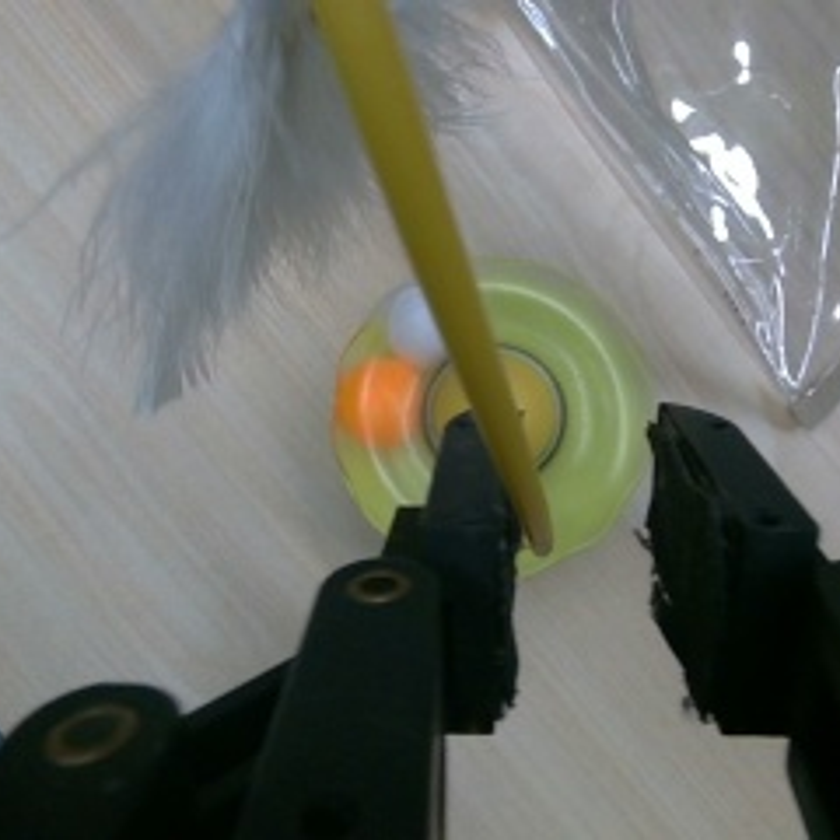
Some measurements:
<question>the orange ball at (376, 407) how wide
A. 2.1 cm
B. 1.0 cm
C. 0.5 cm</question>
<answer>A</answer>
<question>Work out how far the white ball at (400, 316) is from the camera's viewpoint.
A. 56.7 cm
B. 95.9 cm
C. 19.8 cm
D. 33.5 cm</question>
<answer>C</answer>
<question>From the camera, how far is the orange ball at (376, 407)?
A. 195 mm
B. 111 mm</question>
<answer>A</answer>
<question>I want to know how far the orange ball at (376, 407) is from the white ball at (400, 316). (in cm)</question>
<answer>2.5 cm</answer>
